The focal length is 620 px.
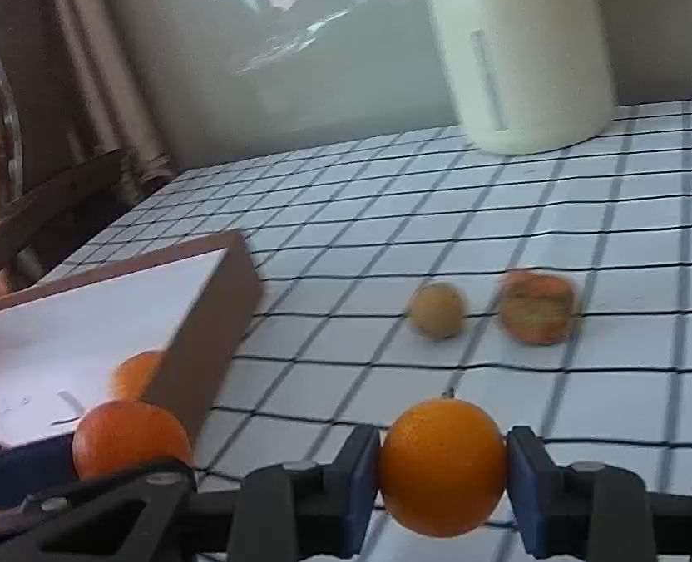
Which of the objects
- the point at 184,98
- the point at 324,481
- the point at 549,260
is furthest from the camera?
the point at 184,98

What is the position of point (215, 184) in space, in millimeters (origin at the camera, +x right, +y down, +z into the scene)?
(-152, -110, 701)

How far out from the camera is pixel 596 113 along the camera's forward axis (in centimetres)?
45.0

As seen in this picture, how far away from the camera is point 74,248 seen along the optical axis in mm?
773

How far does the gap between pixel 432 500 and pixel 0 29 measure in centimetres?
83.0

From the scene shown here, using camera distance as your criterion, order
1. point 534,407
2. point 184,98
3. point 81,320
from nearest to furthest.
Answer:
1. point 534,407
2. point 81,320
3. point 184,98

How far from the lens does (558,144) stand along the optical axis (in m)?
0.454

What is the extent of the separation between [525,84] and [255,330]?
0.265m

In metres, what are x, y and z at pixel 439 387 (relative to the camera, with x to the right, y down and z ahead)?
(0.040, 0.047, 0.267)

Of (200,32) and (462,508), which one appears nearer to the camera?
(462,508)

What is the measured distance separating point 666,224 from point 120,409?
291 mm

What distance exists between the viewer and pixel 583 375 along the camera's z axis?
23.9cm

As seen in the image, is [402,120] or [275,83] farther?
[275,83]

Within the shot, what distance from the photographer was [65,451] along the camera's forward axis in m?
0.184

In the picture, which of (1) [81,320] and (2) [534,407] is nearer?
(2) [534,407]

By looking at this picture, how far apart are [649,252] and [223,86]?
0.609 metres

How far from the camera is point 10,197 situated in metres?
0.742

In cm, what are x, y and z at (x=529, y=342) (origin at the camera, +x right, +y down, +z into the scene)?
(8.1, 2.8, 26.6)

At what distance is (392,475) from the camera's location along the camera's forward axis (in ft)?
0.422

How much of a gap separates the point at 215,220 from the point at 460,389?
0.380 meters

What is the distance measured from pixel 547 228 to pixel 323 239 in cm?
16.9

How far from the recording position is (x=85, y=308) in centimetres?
43.6

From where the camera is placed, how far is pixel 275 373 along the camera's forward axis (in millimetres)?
323
